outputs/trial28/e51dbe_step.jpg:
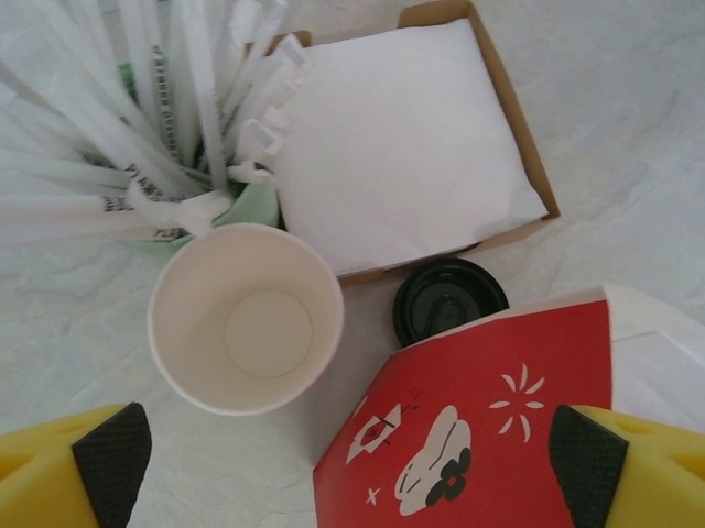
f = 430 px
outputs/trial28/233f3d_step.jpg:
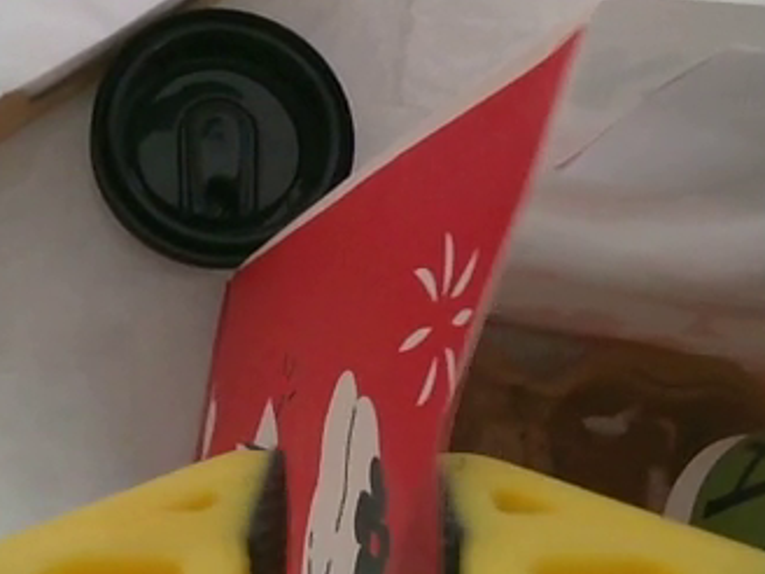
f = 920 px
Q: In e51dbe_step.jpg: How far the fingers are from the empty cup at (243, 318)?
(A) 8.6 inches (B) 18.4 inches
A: A
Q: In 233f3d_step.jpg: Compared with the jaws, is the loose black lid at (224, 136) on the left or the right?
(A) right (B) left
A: B
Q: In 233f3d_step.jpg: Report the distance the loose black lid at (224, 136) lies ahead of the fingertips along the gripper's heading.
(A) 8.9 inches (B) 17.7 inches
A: A
